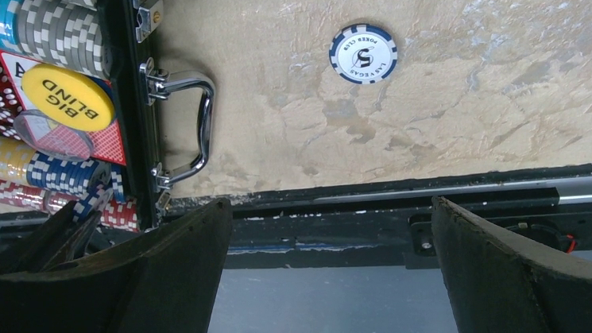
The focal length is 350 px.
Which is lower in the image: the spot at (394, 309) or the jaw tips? The spot at (394, 309).
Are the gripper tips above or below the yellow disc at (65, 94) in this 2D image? Below.
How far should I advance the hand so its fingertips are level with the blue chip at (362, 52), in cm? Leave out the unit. 10.0
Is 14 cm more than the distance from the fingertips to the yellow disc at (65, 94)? No.
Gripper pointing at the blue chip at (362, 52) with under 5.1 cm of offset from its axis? Yes.
